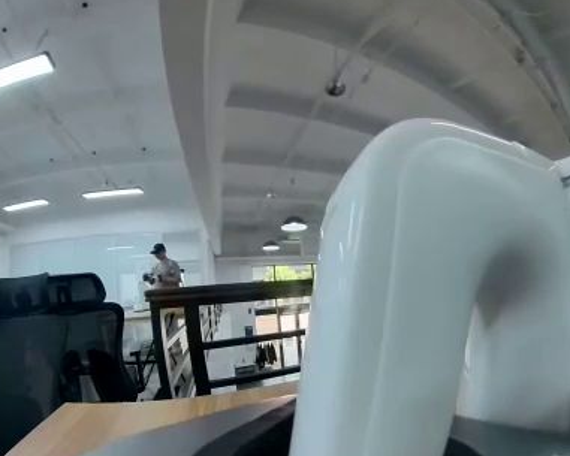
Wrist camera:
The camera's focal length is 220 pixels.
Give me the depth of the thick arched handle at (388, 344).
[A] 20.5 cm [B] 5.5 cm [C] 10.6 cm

[B] 5.5 cm

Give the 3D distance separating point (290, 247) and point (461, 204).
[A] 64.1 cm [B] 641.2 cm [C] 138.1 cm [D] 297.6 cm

[B] 641.2 cm

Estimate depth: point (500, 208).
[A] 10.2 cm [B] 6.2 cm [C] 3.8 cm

[B] 6.2 cm

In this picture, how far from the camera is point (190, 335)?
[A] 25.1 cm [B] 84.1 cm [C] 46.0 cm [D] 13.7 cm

[B] 84.1 cm

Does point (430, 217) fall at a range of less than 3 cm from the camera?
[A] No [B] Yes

[A] No

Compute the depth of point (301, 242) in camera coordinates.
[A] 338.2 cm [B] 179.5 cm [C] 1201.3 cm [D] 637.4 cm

[D] 637.4 cm

